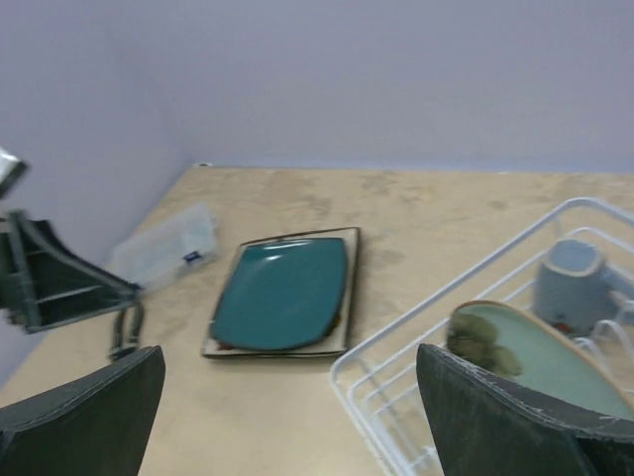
- Gripper needs to go left or right to reach the teal plate near (282, 293)?
- Left.
- Is the gap between the fingertips and the blue mug smaller than 10 inches? Yes or no?
- No.
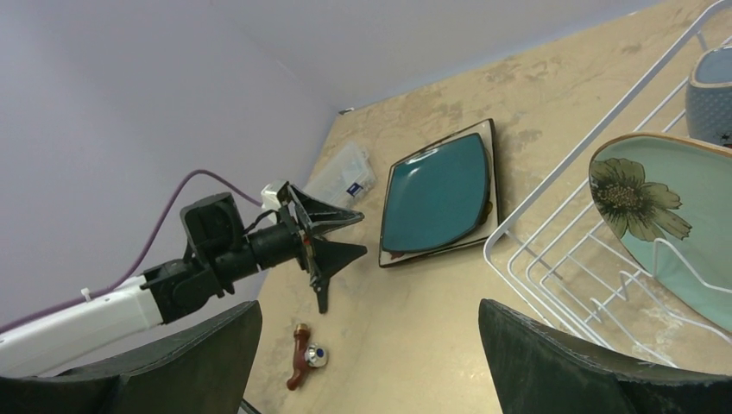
- Gripper needs to go left or right to reach the blue mug?
- Right.
- Is the gap between the fingertips and the teal plate near (438, 194) smaller than 26 inches? Yes or no?
- Yes.
